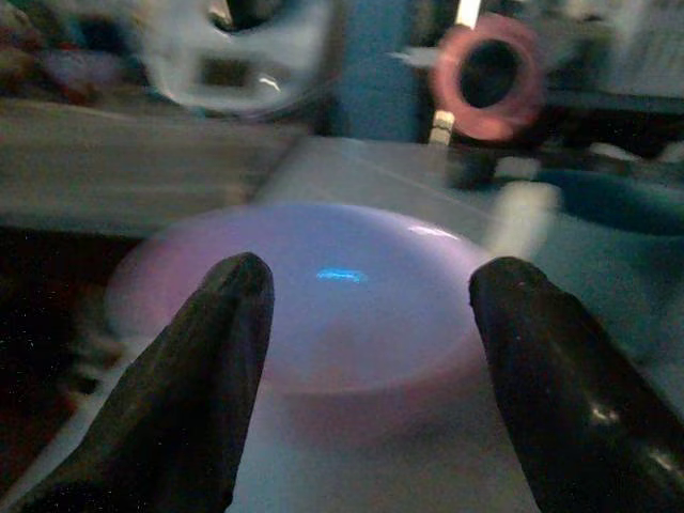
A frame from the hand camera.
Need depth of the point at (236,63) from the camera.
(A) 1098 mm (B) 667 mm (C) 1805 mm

B

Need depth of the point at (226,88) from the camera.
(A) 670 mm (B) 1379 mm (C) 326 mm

A

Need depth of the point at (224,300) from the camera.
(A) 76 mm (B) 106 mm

A

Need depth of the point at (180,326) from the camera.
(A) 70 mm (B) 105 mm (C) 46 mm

A

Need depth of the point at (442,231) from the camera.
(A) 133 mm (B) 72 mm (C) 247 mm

C

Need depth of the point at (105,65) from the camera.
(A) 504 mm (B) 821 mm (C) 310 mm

B

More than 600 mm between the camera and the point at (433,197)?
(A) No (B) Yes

A

